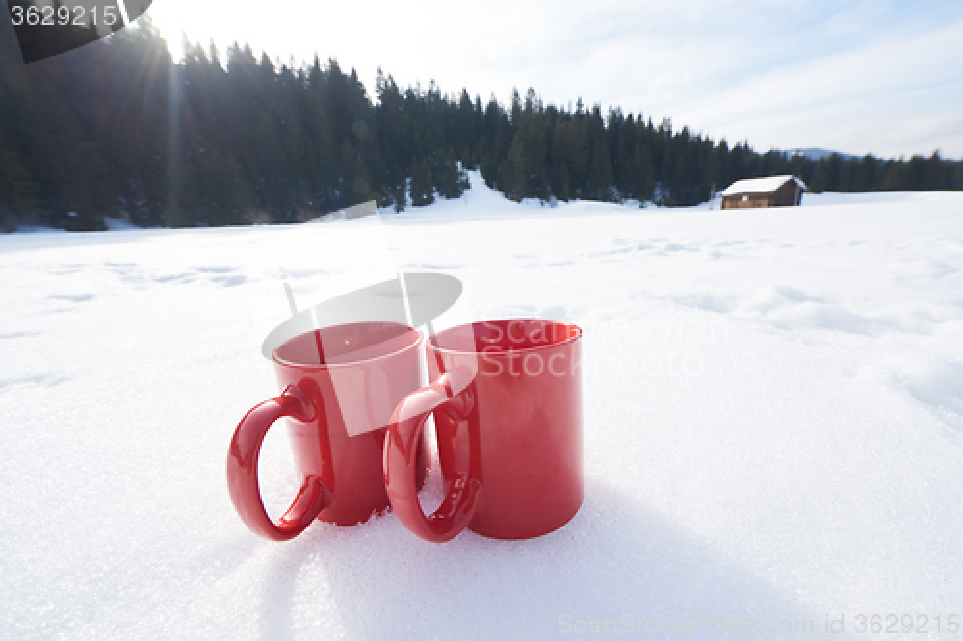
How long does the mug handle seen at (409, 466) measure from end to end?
About 0.065m.
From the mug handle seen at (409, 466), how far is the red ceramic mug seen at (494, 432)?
I get 0.052m.
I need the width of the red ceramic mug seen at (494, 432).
My estimate is 0.092m.
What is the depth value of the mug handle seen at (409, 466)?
Roughly 0.196m from the viewpoint.
